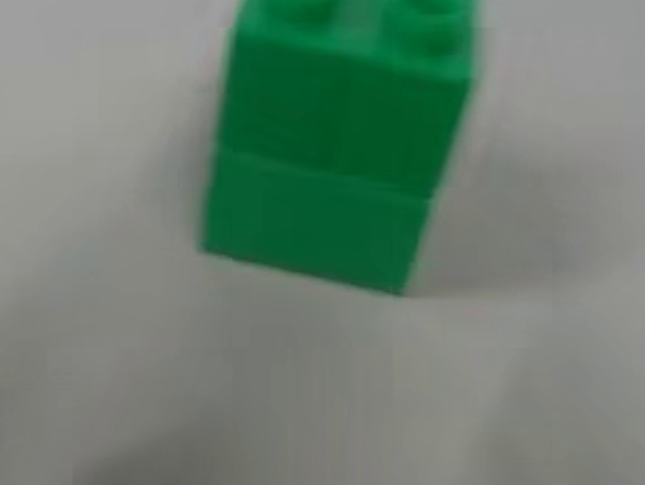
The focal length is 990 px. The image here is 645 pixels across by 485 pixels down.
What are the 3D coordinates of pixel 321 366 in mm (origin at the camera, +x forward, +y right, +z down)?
(134, 0, 17)

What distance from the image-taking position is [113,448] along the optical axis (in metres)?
0.12

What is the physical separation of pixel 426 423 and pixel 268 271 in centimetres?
3.3

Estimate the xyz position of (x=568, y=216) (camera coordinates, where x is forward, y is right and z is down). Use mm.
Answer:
(167, 40, -4)

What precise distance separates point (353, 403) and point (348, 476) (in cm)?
1.2

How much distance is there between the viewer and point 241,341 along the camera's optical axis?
134mm

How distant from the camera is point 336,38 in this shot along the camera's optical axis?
5.11 inches

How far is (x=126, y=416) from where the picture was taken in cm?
12.0

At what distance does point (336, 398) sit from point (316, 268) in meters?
0.03

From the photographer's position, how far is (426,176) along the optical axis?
137 mm

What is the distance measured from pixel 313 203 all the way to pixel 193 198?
0.071ft

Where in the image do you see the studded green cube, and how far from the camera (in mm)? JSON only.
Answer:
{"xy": [343, 101], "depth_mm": 132}

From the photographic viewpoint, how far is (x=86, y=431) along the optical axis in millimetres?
116

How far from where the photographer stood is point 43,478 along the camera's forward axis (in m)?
0.11

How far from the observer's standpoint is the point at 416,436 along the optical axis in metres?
0.13
